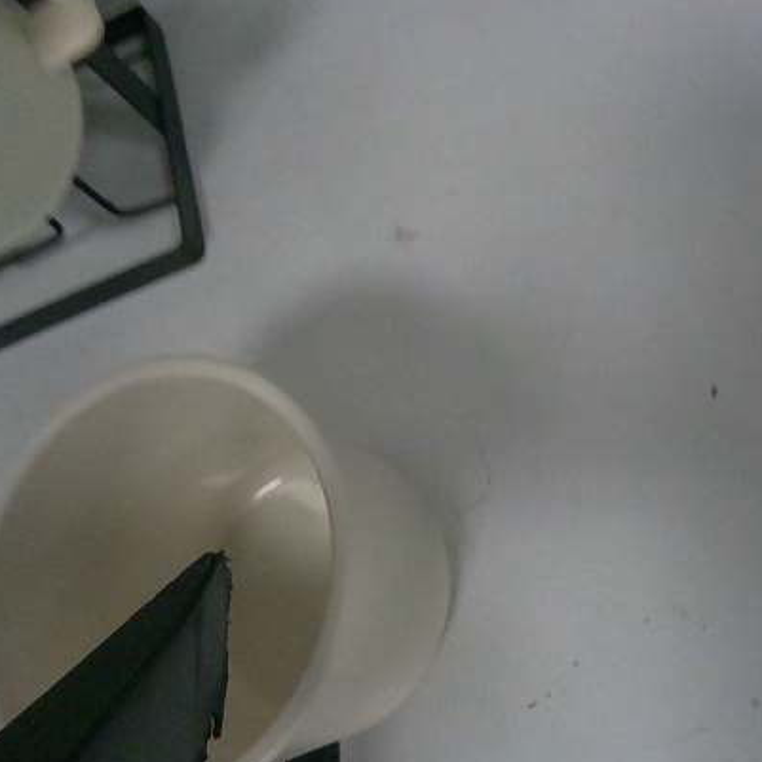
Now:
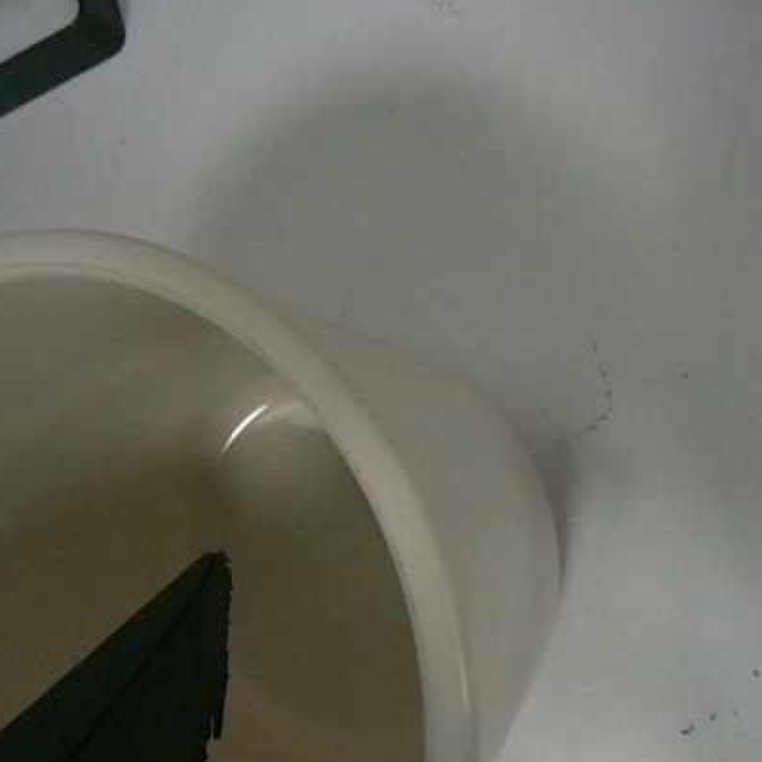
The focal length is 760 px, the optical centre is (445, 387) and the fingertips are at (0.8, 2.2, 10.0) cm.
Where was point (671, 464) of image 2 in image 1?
[525, 526]
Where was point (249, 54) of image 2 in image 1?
[282, 269]
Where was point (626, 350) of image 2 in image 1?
[501, 454]
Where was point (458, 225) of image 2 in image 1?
[404, 376]
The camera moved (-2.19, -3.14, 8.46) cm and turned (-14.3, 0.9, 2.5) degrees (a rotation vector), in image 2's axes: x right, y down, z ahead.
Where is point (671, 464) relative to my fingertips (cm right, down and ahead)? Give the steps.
Match in image 1: (525, 526)
Lens distortion: small
Corrected for the turn = (525, 526) rotated by (14.3, -0.9, -2.5) degrees = (514, 331)
Parallax in x = 514 - 671 = -157 px
Pixels from centre = 514 - 445 = 69 px
Depth = (focal length · move right - pixels from centre · move ahead) / parallax = (760 · (-2.19) - 69 · 8.46) / (-157) = (-1664.4 - 583.74) / (-157) = -2248.14 / (-157) = 14.3 cm
Right of the camera = (x - centre x) · depth / focal length = (671 - 445) · 14.3 / 760 = 4.3 cm
Down from the camera = (y - centre y) · depth / focal length = (464 - 387) · 14.3 / 760 = 1.4 cm
Offset = (right, down, depth) - fingertips = (4.3, 1.4, 14.3) - (0.8, 2.2, 10.0) = (3.5, -0.8, 4.3) cm
Would the fingertips close on that exact spot? no
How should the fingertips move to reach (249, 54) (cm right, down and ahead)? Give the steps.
Match in image 1: (282, 269)
Lens distortion: small, but the parallax is too slight for a reliable depth
Estimated depth ≈ 17.5 cm
Right of the camera ≈ -4.6 cm
Down from the camera ≈ -7.8 cm
Offset = (right, down, depth) - fingertips = (-4.6, -7.8, 17.5) - (0.8, 2.2, 10.0) = (-5.4, -10.0, 7.5) cm
Would the fingertips close on that exact spot? no
